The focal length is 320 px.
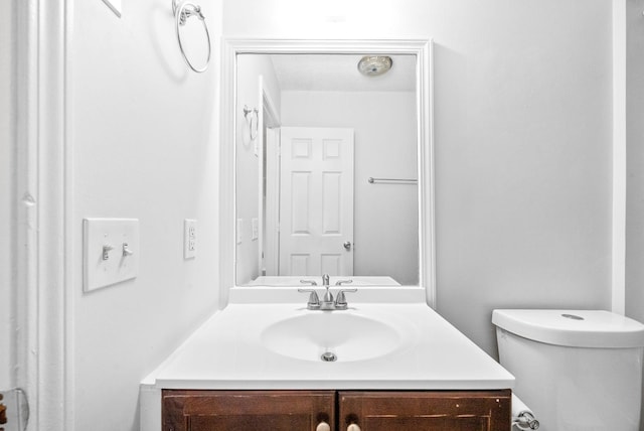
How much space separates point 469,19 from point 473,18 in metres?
0.01

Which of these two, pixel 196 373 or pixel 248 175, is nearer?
pixel 196 373

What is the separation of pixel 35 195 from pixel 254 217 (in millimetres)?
779

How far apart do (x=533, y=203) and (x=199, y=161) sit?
113 cm

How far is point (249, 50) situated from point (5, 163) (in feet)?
3.00

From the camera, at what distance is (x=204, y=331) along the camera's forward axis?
2.85 feet

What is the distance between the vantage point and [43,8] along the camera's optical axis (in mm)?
428

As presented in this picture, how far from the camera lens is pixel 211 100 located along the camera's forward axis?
107 cm

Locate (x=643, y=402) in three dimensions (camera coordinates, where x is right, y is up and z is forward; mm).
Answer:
(1072, -622, 1078)

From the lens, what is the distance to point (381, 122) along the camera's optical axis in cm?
117

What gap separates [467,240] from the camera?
115cm

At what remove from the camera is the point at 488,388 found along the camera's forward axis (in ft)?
2.03

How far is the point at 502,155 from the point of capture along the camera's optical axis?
1145 mm

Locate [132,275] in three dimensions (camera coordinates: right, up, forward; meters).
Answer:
(-0.36, -0.11, 0.61)

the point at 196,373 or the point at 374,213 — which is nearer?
the point at 196,373

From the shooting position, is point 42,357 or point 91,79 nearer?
point 42,357

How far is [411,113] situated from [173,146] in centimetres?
80

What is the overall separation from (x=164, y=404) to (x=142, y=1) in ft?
2.64

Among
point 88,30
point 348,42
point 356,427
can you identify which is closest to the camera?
point 88,30

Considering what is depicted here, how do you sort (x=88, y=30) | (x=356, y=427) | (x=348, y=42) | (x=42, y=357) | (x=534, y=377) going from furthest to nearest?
(x=348, y=42) > (x=534, y=377) > (x=356, y=427) > (x=88, y=30) > (x=42, y=357)

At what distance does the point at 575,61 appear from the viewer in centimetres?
115

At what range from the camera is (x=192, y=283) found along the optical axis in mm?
910

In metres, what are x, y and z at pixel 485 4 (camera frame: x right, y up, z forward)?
(0.58, 0.75, 1.15)
